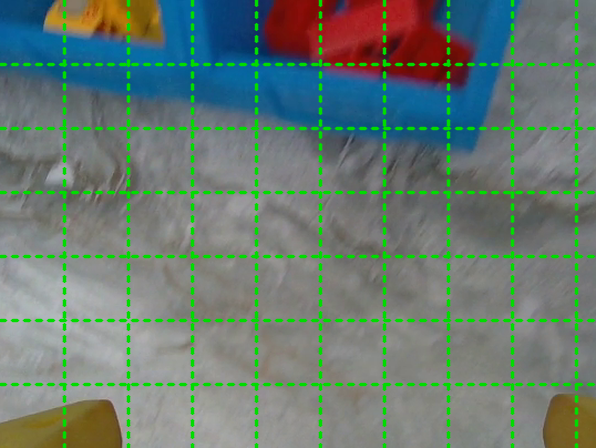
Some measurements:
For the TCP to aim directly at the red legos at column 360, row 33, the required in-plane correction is 0.018 m to the right and 0.082 m up.
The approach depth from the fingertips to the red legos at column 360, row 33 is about 0.205 m.
